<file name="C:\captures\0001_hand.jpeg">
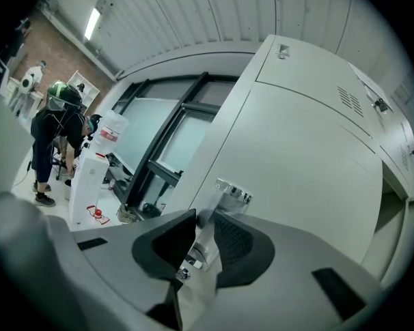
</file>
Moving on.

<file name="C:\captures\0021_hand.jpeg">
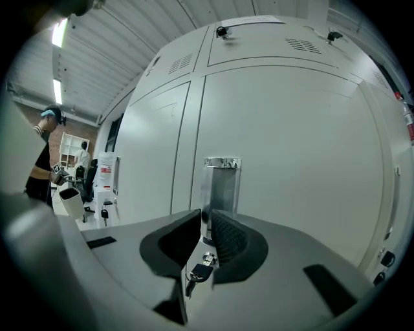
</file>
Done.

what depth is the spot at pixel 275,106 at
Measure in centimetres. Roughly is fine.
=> 9 centimetres.
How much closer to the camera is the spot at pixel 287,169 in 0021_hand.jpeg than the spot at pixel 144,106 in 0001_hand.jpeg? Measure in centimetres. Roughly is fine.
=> 153 centimetres.
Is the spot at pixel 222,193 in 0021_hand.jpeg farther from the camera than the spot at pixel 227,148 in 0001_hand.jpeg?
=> No.
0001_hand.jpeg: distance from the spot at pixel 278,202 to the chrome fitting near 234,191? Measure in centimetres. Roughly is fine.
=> 5 centimetres.
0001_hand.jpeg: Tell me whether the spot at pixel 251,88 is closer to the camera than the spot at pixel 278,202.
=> No.
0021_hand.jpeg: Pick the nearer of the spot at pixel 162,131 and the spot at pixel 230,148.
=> The spot at pixel 230,148.
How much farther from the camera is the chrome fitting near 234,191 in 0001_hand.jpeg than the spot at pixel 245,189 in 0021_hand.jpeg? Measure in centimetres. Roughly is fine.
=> 2 centimetres.
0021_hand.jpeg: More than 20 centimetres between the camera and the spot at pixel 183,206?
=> No.
